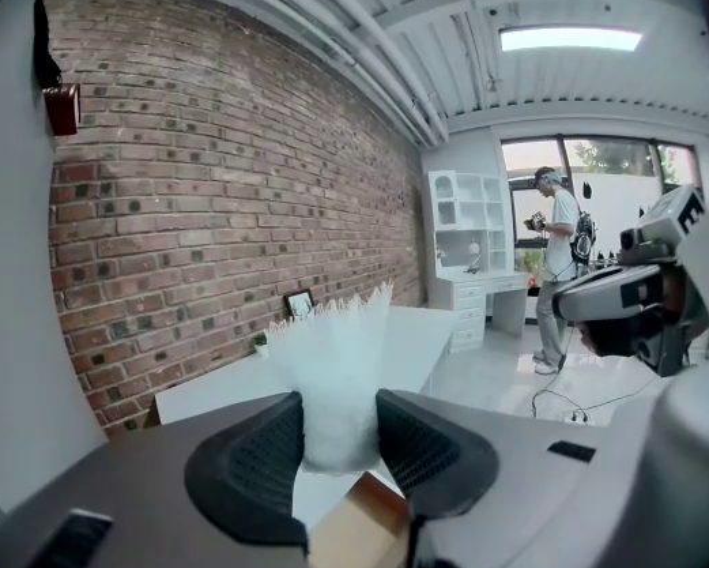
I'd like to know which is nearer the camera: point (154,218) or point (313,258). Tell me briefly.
Point (154,218), it seems.
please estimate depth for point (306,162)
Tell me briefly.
Roughly 961 millimetres.
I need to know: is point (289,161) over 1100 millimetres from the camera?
no
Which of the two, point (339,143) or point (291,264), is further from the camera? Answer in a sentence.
It would be point (339,143).
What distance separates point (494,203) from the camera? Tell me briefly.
About 2183 millimetres.
